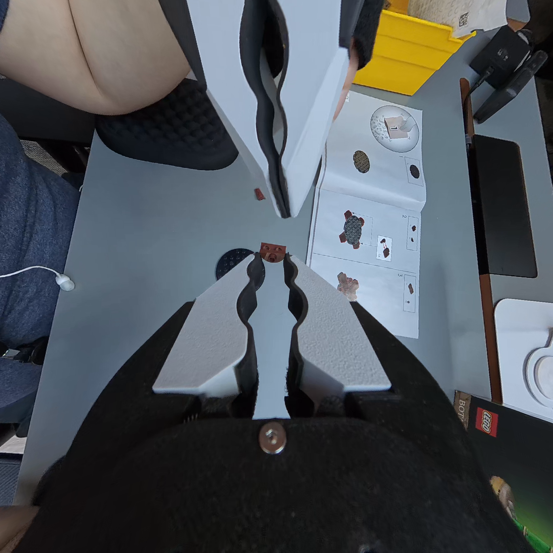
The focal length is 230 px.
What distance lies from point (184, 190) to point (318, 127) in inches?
10.51

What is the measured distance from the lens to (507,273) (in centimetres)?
37.7

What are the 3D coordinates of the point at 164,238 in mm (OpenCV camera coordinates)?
(-144, -48, 299)

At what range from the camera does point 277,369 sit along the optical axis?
296 millimetres

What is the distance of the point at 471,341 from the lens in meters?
0.35

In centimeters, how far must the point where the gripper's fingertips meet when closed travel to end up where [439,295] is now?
31.9

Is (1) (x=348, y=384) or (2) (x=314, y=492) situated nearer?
(2) (x=314, y=492)

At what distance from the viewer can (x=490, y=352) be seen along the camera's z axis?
35.3 cm

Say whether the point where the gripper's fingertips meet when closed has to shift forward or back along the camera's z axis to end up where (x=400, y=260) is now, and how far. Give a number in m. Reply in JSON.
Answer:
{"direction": "forward", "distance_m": 0.196}

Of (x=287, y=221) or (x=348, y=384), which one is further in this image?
(x=287, y=221)

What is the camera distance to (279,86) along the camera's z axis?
0.297ft

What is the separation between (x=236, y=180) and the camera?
32.8cm

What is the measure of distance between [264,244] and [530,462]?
341 mm

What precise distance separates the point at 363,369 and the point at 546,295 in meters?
0.53

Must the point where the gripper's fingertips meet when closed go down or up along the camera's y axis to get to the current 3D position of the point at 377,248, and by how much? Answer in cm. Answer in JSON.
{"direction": "up", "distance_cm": 2.8}

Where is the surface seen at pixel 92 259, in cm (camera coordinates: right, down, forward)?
(-22.4, -2.0, 28.1)

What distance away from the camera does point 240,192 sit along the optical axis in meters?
0.33

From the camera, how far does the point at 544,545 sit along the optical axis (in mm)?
204

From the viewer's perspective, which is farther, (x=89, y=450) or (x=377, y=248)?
(x=377, y=248)

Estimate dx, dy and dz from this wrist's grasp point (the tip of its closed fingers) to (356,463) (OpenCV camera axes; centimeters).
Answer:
(1.8, 5.0, -10.7)

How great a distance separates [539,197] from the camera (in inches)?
16.42

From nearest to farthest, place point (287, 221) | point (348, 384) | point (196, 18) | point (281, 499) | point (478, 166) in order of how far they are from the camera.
point (281, 499)
point (348, 384)
point (196, 18)
point (287, 221)
point (478, 166)

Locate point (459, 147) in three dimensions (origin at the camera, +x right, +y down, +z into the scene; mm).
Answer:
(319, -224, 405)

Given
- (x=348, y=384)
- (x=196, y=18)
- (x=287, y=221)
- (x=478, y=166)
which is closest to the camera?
(x=348, y=384)

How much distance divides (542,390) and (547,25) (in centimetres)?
295.3

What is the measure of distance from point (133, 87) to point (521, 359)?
24.55 inches

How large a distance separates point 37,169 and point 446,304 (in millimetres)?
582
